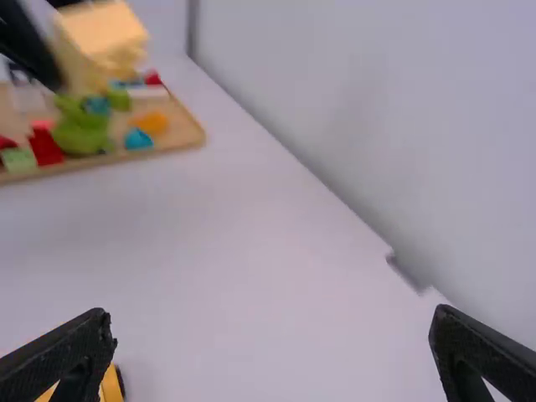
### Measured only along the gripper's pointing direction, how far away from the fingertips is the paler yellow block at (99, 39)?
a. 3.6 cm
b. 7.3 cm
b

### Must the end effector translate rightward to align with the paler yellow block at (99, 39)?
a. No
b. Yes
a

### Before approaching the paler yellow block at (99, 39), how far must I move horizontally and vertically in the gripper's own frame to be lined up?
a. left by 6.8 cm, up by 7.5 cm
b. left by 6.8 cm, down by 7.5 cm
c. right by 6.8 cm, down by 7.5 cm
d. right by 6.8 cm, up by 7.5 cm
a

